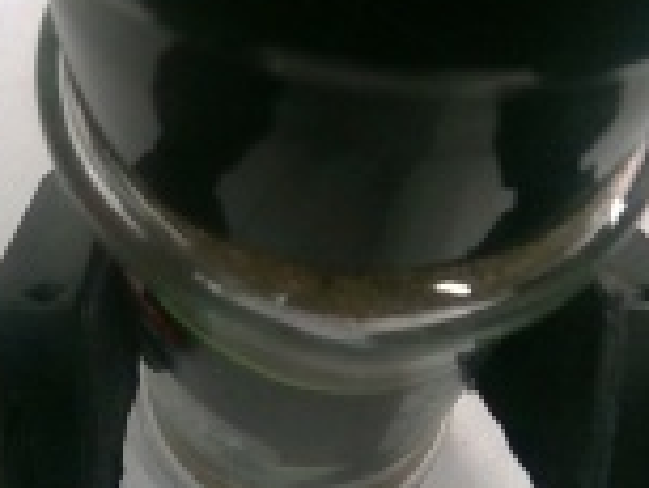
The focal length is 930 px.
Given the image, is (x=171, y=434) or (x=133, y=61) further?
(x=171, y=434)

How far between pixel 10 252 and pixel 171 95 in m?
0.04

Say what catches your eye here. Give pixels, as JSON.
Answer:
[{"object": "glass jar", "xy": [324, 303]}]

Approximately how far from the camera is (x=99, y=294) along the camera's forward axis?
7.5 centimetres

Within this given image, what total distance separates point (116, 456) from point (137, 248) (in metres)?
0.03

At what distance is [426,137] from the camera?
0.158 feet

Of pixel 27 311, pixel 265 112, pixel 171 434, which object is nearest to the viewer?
pixel 265 112

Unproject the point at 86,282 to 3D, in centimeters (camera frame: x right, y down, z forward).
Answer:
(-1.9, 0.3, 7.4)

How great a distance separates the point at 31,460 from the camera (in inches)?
2.81

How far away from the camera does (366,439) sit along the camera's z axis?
0.08 metres

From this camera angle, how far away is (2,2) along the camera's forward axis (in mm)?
156

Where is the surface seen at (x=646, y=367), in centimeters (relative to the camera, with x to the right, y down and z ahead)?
(2.5, 0.9, 7.6)

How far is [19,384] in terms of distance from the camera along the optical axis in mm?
71

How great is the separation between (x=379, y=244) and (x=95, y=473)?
0.03 m

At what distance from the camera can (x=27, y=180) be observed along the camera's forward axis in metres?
0.14

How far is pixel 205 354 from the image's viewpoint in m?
0.07

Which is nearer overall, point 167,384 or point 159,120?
point 159,120
